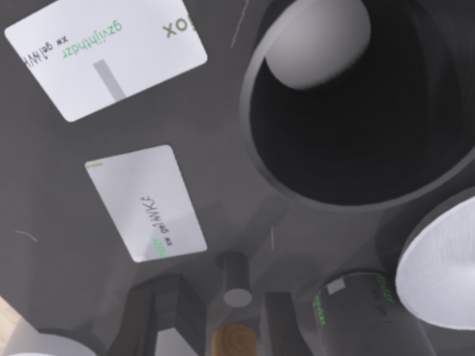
jaw tips to the card at pixel (109, 38) forward along the tool axis (centimetres) ... 11
in-plane offset from the gripper axis to the spot at pixel (448, 24) (centimetres; positive means right and down) ... [8, -8]
shift to point the gripper at the card at pixel (109, 38) (centimetres; positive means right and down) ... [-5, -6]
gap fingertips the cup at pixel (367, 83) (centimetres) ... 12
wrist cam up-down from the gripper axis to the cube at pixel (177, 324) (centimetres; count down as positive) ... 11
the spot at pixel (66, 317) left-right offset relative to the gripper (centimetres; positive means right) ... -12
sideways and up-down gripper shift to the spot at pixel (439, 72) (centimetres; count right and down as positive) ... [8, -6]
